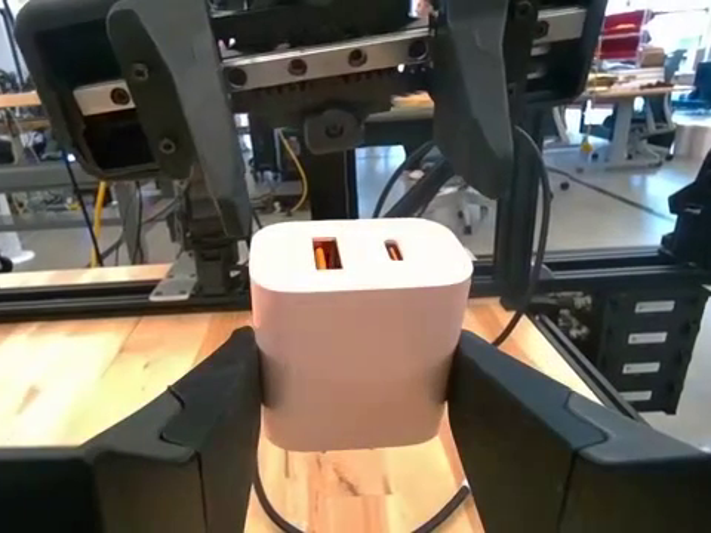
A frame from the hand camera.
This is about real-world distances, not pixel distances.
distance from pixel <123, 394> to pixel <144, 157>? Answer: The vector from pixel <123, 394> to pixel <144, 157> has a length of 0.326 meters.
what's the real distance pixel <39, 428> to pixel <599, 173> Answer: In the real scene, pixel <39, 428> and pixel <599, 173> are separated by 4.412 meters, point to point.
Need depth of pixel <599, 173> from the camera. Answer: Looking through the camera, pixel <599, 173> is about 4.078 meters away.
